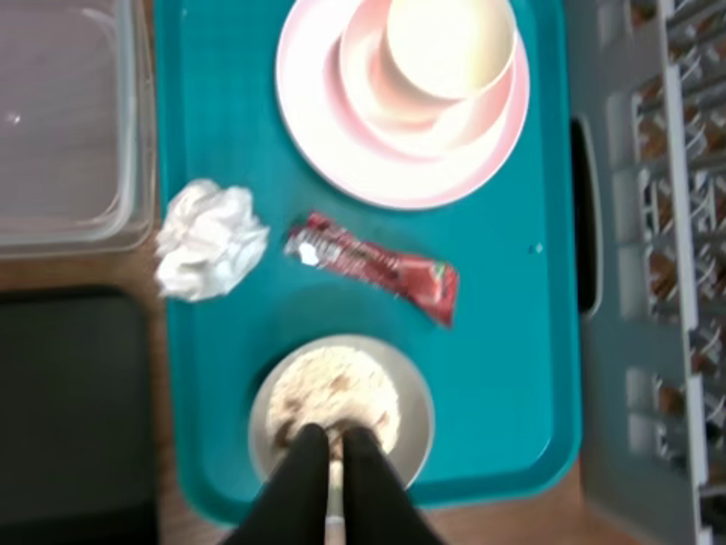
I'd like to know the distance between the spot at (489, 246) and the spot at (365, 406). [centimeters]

15.5

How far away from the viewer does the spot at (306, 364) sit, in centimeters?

34.7

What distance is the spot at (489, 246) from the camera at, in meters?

0.386

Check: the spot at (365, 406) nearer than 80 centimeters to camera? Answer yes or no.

Yes.

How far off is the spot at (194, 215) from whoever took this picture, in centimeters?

28.0

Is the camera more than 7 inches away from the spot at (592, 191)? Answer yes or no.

Yes.

